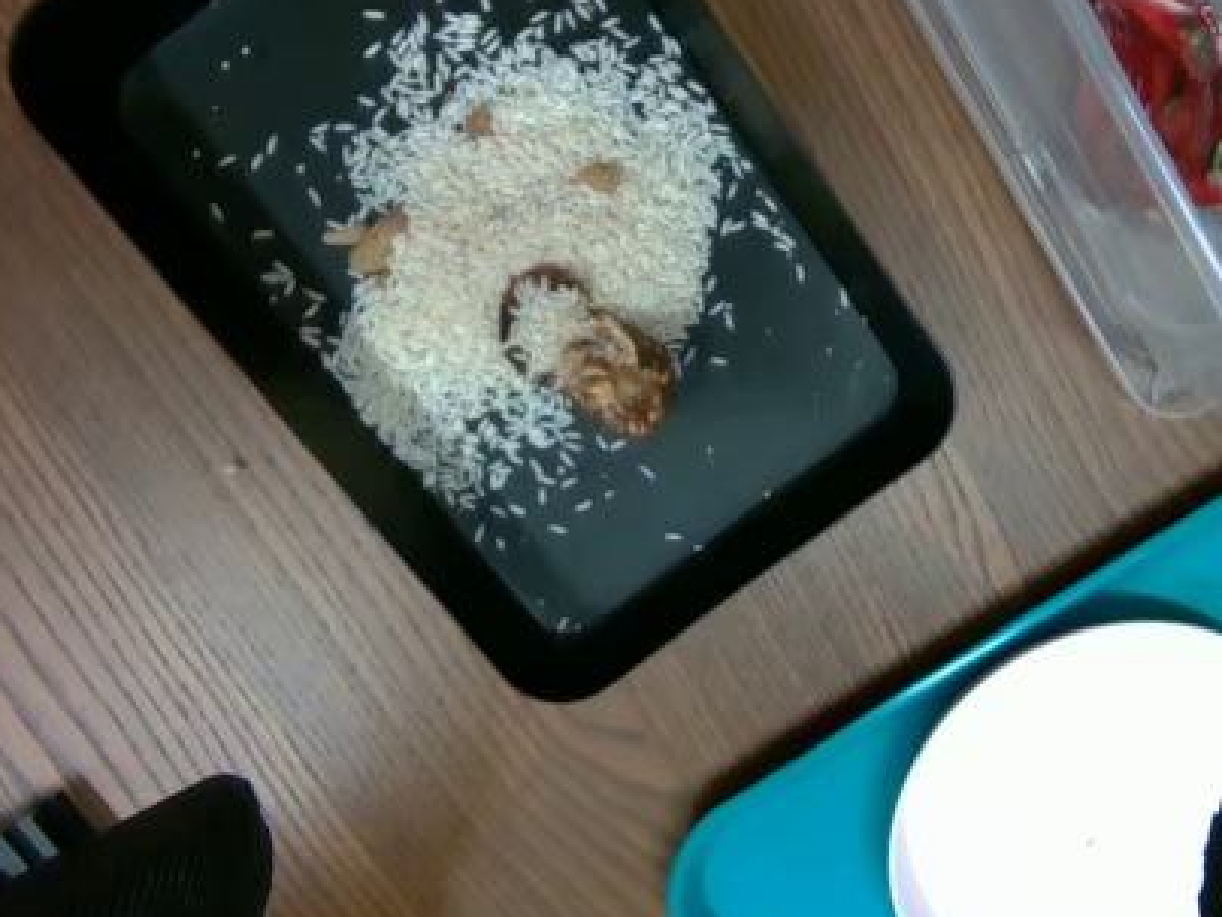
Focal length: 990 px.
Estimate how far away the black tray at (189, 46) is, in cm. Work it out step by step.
Actual span: about 19.8 cm
Edge pixels: (275, 404), (716, 31)
Span in the image = sqrt((716 - 275)^2 + (404 - 31)^2) = 578 px
Depth = focal length * actual span / span in the image = 990 * 19.8 / 578 = 33.9 cm
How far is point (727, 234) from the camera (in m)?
0.348
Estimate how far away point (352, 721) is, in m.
0.377
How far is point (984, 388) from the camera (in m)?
0.370
